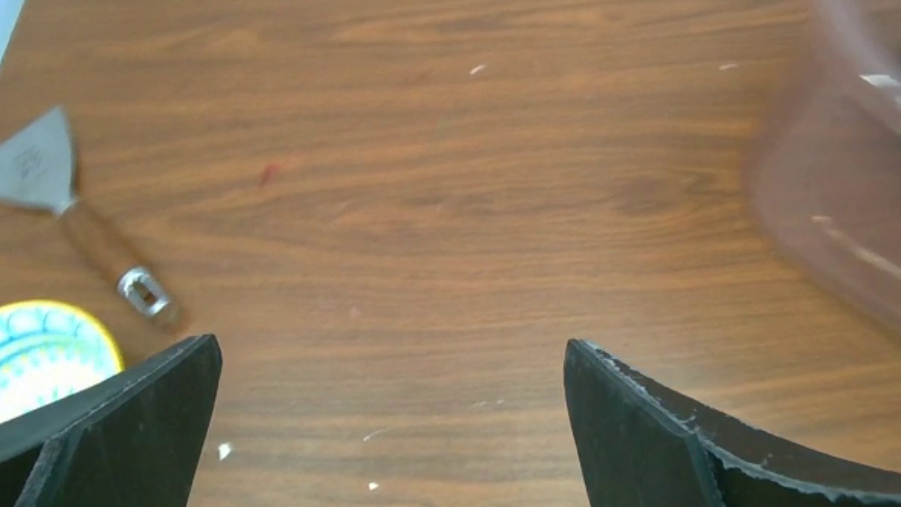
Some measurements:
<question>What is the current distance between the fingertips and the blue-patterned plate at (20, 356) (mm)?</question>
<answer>296 millimeters</answer>
